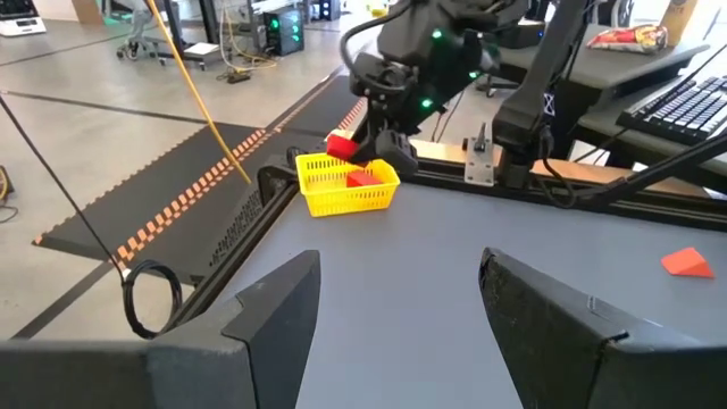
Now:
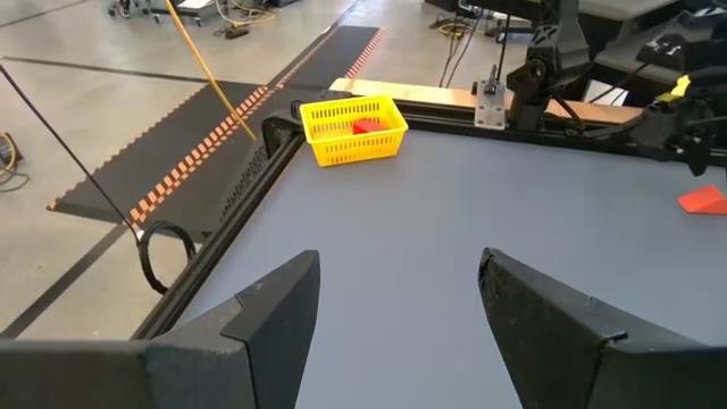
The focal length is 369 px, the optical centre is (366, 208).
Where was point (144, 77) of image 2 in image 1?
[145, 117]
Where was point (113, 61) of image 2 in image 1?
[115, 100]
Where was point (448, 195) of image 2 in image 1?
[438, 250]
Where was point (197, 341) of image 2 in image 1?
on the gripper
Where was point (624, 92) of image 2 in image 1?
[605, 153]
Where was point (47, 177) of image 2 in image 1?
[36, 211]
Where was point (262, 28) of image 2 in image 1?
[264, 75]
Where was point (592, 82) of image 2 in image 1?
[576, 142]
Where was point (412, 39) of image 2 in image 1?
hidden
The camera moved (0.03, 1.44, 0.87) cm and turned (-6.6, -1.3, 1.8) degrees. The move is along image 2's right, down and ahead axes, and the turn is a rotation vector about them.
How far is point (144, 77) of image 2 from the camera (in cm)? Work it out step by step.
In image 1: (145, 117)
Lens distortion: small
With the camera's turn undone = (145, 117) rotated by (6.6, 1.3, -1.8) degrees = (145, 79)
Disparity in y = 79 - 77 = 2 px, too small to triangulate
Depth by eye ~ 288.7 cm
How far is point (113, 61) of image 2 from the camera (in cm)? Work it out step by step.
In image 1: (115, 100)
Lens distortion: small
With the camera's turn undone = (115, 100) rotated by (6.6, 1.3, -1.8) degrees = (113, 62)
Disparity in y = 62 - 61 = 1 px, too small to triangulate
Depth by eye ~ 314.9 cm
